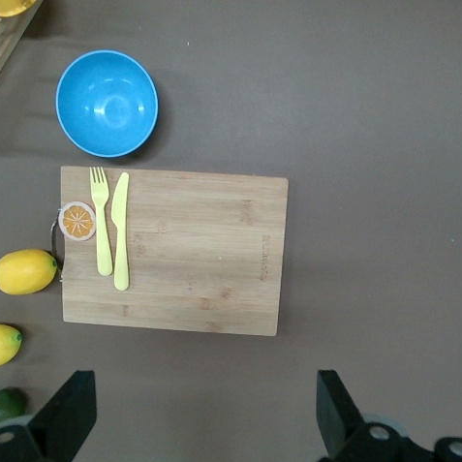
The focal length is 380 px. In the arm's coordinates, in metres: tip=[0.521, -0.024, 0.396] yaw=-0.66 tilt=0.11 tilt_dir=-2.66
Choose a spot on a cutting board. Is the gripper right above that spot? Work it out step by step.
Cutting board: at (204, 232)
Spot straight below the gripper: (235, 230)
Gap right in the picture: about -0.045 m
Gap up in the picture: about -0.003 m
Picture right, in the arm's axes = (cos(yaw), sin(yaw)) = (cos(-0.66), sin(-0.66)) = (0.790, -0.613)
Picture up, in the arm's axes = (-sin(yaw), cos(yaw)) = (0.613, 0.790)
Move = gap right * picture right + gap up * picture up = -0.045 * (0.790, -0.613) + (-0.003) * (0.613, 0.790) = (-0.037, 0.025) m
Target = tip + move = (0.521, -0.024) + (-0.037, 0.025) = (0.484, 0.001) m
Length of the move = sqrt((-0.037)^2 + 0.025^2) = 0.045 m
Lined up (within 0.02 m)? 0.045 >= 0.02, so no
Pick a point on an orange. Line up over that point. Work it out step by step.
Orange: at (77, 220)
Spot straight below the gripper: (235, 230)
Gap right in the picture: about -0.229 m
Gap up in the picture: about 0.018 m
Picture right, in the arm's axes = (cos(yaw), sin(yaw)) = (cos(-0.66), sin(-0.66)) = (0.790, -0.613)
Picture up, in the arm's axes = (-sin(yaw), cos(yaw)) = (0.613, 0.790)
Move = gap right * picture right + gap up * picture up = -0.229 * (0.790, -0.613) + 0.018 * (0.613, 0.790) = (-0.170, 0.155) m
Target = tip + move = (0.521, -0.024) + (-0.170, 0.155) = (0.351, 0.131) m
Length of the move = sqrt((-0.170)^2 + 0.155^2) = 0.230 m
Already lined up (within 0.02 m)? 0.230 >= 0.02, so no
